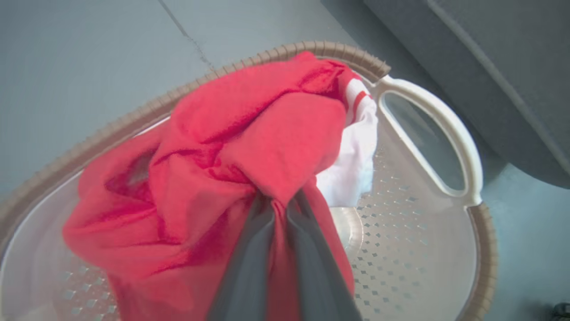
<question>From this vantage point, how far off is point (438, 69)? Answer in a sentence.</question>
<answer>Point (438, 69) is at a depth of 266 mm.</answer>
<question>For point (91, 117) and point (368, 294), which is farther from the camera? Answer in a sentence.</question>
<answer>Of point (91, 117) and point (368, 294), the more remote from the camera is point (91, 117).</answer>
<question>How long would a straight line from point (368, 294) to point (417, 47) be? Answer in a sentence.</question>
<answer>The vector from point (368, 294) to point (417, 47) has a length of 294 mm.</answer>
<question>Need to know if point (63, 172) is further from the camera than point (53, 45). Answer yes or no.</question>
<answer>No</answer>
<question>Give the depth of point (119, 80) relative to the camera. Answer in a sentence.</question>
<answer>The estimated depth of point (119, 80) from the camera is 295 mm.</answer>
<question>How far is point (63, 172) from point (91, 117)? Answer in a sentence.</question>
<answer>The straight-line distance between point (63, 172) and point (91, 117) is 187 mm.</answer>
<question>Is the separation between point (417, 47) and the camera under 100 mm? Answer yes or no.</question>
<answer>No</answer>
